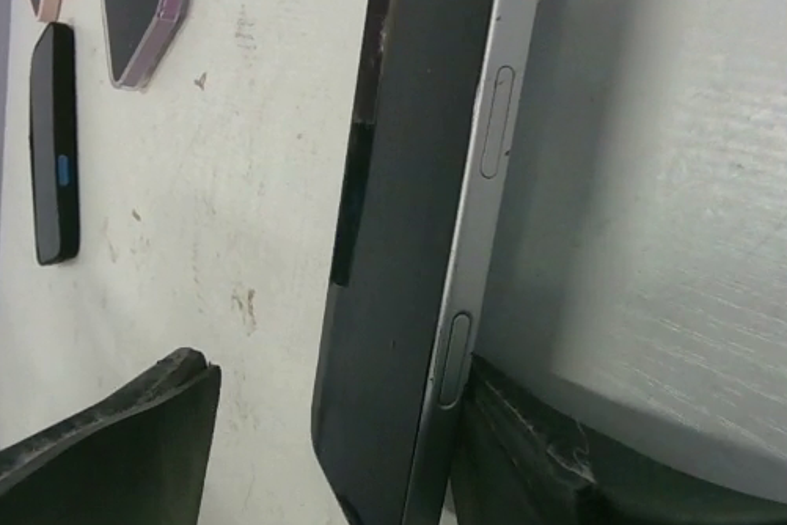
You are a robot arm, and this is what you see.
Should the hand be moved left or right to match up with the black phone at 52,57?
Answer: For alignment with the black phone at 52,57, the direction of travel is left.
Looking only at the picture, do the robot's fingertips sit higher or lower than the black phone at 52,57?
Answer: In the picture, the robot's fingertips appear lower than the black phone at 52,57.
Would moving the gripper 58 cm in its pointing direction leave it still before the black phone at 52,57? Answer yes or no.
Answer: no
